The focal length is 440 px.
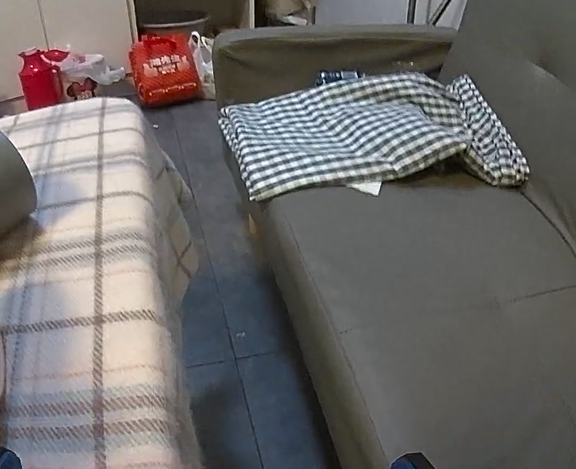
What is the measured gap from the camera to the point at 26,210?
0.230 m

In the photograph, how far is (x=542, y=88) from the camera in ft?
2.207

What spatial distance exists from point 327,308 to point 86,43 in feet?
5.087

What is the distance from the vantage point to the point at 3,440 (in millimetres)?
138

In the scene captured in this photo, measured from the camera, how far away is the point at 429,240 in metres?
0.588

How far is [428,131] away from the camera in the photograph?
27.26 inches

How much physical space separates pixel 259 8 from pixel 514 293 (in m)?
1.774

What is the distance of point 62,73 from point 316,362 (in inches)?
52.15

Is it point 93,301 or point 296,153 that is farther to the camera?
point 296,153

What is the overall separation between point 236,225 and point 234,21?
1.198 m

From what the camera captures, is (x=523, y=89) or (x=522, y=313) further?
(x=523, y=89)

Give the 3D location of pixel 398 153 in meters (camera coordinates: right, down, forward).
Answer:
(0.178, -0.134, 0.688)

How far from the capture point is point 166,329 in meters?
0.200

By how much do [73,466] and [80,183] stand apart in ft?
0.663

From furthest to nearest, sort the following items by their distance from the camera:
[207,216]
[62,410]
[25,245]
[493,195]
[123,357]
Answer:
[207,216], [493,195], [25,245], [123,357], [62,410]

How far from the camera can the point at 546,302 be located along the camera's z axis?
1.723 feet

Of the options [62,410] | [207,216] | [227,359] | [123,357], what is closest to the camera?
[62,410]

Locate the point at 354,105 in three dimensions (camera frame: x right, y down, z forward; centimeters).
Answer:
(12.8, -24.1, 78.9)

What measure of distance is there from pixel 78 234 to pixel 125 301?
6.7 cm

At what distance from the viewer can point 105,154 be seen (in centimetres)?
31.2

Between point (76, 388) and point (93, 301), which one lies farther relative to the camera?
point (93, 301)

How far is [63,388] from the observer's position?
0.532 feet

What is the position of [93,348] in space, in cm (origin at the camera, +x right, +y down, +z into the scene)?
(-8.7, 5.0, 18.0)
